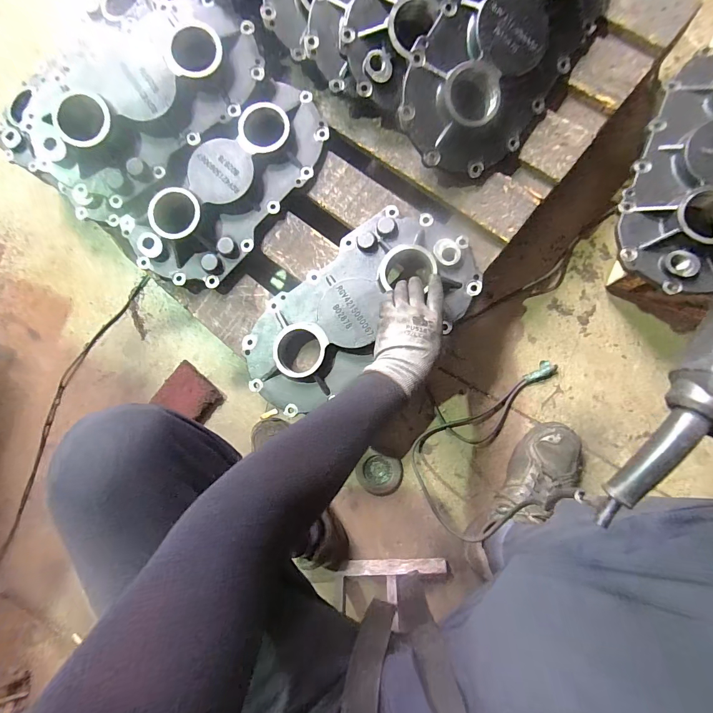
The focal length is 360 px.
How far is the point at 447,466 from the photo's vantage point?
2.252ft

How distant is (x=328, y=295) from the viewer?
1.891 ft

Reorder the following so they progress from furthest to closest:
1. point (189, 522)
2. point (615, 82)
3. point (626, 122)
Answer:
1. point (626, 122)
2. point (615, 82)
3. point (189, 522)

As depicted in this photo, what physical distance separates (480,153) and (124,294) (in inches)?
32.20

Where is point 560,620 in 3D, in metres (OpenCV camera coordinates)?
(0.179, 0.231, 0.315)

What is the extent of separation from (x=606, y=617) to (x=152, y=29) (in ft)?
3.146

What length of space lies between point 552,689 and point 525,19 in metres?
0.793

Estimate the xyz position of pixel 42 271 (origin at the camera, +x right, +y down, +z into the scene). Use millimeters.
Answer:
(-764, -207, 874)

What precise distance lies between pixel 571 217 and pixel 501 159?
0.723ft

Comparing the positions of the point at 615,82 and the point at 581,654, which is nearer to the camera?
the point at 581,654

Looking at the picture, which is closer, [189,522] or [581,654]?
[189,522]

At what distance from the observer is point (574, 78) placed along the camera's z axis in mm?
576

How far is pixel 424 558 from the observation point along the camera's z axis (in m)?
0.664

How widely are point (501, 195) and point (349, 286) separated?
0.286 metres

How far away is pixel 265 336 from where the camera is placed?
609 millimetres

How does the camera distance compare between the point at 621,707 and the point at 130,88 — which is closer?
the point at 621,707

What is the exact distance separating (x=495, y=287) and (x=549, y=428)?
27.8cm

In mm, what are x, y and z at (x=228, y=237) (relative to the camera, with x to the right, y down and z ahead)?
(-221, -205, 620)

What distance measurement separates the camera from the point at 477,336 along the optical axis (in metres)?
0.699

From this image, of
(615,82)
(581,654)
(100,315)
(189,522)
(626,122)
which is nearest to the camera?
(189,522)

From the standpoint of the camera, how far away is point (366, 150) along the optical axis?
0.624 metres

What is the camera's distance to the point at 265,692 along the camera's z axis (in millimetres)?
290

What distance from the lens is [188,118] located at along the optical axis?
23.54 inches
